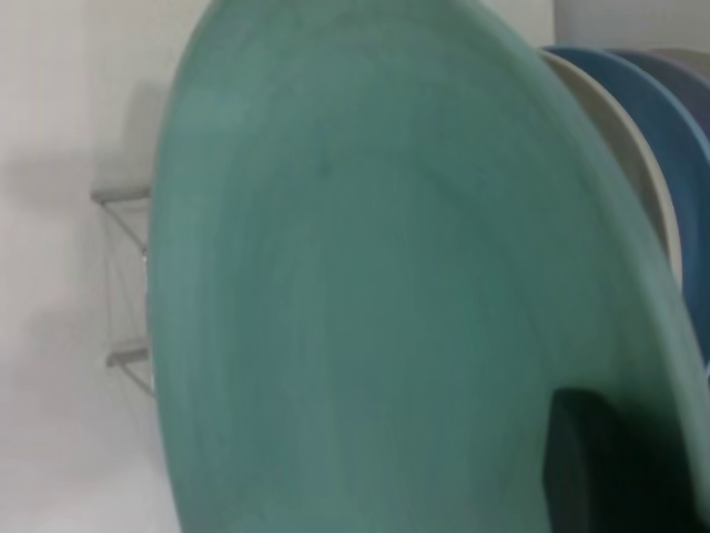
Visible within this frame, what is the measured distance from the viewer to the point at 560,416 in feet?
0.380

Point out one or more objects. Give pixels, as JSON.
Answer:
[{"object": "plate", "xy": [366, 312]}]

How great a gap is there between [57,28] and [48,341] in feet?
0.502

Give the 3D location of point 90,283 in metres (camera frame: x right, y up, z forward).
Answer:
(-0.132, -0.006, 0.348)

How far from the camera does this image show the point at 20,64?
321 mm

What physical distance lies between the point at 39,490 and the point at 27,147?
174 millimetres

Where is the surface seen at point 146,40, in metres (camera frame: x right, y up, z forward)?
(-0.102, 0.117, 0.344)

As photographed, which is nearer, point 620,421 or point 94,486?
point 620,421

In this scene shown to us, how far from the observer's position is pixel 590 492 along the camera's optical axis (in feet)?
0.298

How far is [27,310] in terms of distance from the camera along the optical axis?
33.6 cm

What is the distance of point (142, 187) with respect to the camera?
35.2cm

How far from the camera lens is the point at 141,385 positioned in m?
0.367

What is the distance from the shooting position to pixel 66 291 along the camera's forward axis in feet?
1.125

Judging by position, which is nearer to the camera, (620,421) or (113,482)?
(620,421)

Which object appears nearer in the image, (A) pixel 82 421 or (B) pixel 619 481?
(B) pixel 619 481

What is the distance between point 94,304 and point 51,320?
0.070 ft

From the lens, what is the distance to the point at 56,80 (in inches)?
12.93

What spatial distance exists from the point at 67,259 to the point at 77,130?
64mm
